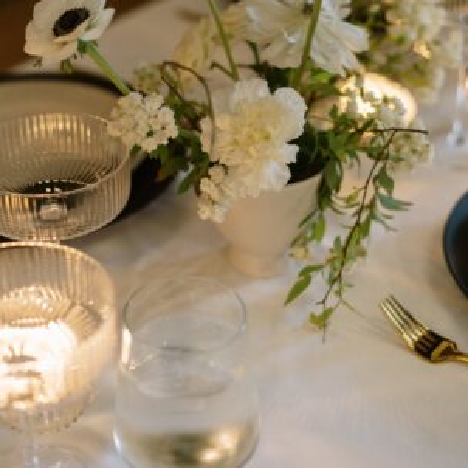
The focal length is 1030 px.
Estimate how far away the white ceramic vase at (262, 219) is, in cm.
94.1
